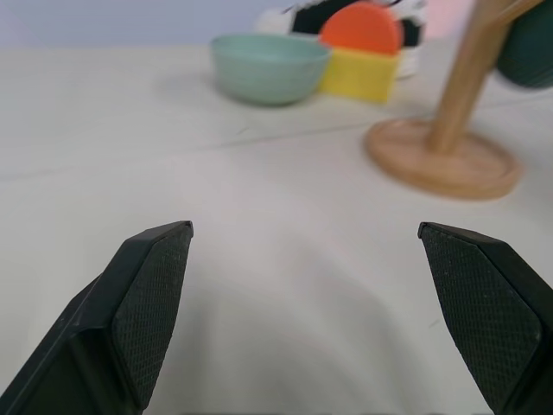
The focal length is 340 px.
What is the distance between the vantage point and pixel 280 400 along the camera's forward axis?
12.4 centimetres

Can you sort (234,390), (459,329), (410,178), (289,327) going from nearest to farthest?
(459,329), (234,390), (289,327), (410,178)

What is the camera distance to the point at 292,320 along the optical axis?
152 millimetres

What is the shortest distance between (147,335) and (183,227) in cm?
3.4

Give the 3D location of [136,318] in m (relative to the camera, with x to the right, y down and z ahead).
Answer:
(-0.027, 0.021, 0.065)

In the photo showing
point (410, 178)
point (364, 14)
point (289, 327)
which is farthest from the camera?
point (364, 14)

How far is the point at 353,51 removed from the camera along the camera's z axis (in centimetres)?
41.2

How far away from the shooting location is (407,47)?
478 millimetres

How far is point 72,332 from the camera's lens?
0.184 feet

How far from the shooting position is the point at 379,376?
0.132 meters

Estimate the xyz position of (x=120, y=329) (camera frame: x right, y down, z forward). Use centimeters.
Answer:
(-2.8, 2.2, 6.0)

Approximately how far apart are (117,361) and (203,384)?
2.81 inches

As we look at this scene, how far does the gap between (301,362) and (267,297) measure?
34mm

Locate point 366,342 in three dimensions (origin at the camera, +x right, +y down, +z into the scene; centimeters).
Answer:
(3.8, 5.7, 14.4)

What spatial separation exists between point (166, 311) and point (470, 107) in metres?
0.271

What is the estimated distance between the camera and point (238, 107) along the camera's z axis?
14.27 inches

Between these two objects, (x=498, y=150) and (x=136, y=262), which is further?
(x=498, y=150)

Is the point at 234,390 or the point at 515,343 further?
the point at 234,390

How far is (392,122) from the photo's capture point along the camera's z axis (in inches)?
12.98

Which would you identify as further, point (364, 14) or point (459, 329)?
point (364, 14)

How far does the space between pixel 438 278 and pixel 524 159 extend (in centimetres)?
29.5

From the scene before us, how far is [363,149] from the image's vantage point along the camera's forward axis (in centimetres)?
30.6

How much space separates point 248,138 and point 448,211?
171 millimetres
